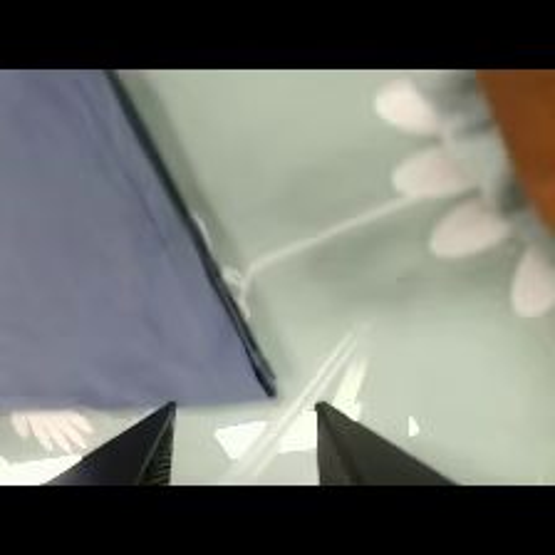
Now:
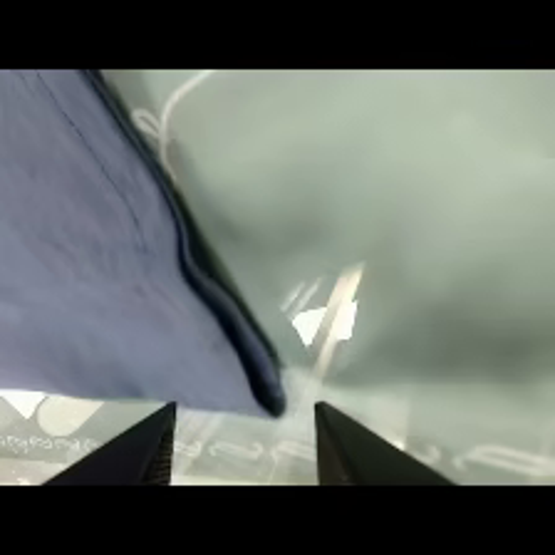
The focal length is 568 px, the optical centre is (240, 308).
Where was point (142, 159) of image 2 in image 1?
[218, 287]
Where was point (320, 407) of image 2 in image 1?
on the gripper
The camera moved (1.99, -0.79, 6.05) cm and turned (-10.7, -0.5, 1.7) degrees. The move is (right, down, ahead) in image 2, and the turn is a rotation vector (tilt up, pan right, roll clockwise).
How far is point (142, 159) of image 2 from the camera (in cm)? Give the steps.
Match in image 1: (218, 287)
Lens distortion: small
Without the rotation = (218, 287) rotated by (10.7, 0.5, -1.7) degrees = (220, 179)
Parallax in x = 220 - 142 = 78 px
Pixels from centre = 220 - 240 = -20 px
Depth = (focal length · move right - pixels from centre · move ahead) / parallax = (568 · 1.99 - (-20) · 6.05) / 78 = (1130.32 - (-121)) / 78 = 1251.32 / 78 = 16.0 cm
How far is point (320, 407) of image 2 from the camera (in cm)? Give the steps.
Match in image 1: it moves with the camera, so can't triangulate
Estimated depth ≈ 19.0 cm
